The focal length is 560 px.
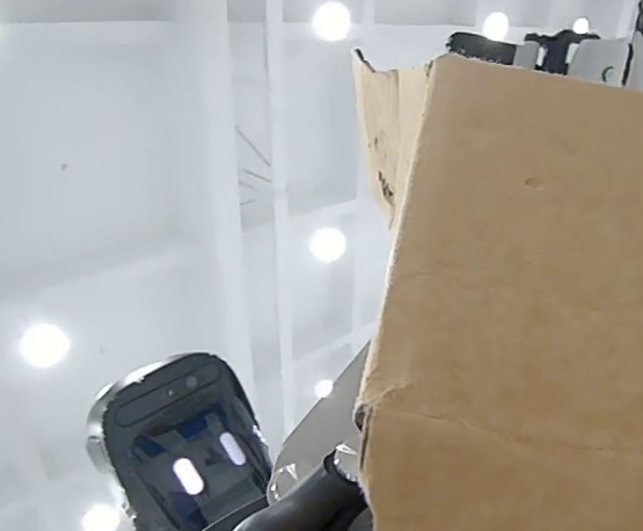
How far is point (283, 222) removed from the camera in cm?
437.6

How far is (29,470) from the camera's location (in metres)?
4.176

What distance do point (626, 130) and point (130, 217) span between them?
4281mm

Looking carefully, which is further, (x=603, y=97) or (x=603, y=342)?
(x=603, y=97)

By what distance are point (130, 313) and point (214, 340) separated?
62.3 cm

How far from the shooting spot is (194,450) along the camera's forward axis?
591 millimetres

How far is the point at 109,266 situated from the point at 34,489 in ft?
5.462

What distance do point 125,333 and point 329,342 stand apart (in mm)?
1548

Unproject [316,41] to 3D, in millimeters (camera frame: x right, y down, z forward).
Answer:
(-97, -1618, 4245)

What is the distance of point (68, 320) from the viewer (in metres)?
4.098

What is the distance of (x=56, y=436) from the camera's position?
13.850 feet

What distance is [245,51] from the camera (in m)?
4.079

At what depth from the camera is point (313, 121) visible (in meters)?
4.372

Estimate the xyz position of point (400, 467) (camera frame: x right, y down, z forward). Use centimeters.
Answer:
(0.6, 1.8, 4.8)

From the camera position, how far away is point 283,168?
13.923ft

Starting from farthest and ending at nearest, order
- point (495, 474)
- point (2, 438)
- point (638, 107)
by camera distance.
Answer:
point (2, 438)
point (638, 107)
point (495, 474)

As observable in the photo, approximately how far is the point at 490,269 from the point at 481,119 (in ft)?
0.110

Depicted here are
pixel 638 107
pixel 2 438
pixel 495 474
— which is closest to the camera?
pixel 495 474

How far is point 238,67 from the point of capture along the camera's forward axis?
408.6 centimetres

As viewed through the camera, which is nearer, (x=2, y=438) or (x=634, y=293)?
(x=634, y=293)

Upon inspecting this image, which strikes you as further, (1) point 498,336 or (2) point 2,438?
(2) point 2,438

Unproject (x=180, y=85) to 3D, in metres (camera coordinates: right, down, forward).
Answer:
(-0.984, -1.186, 4.044)

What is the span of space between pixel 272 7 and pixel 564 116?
4.358m
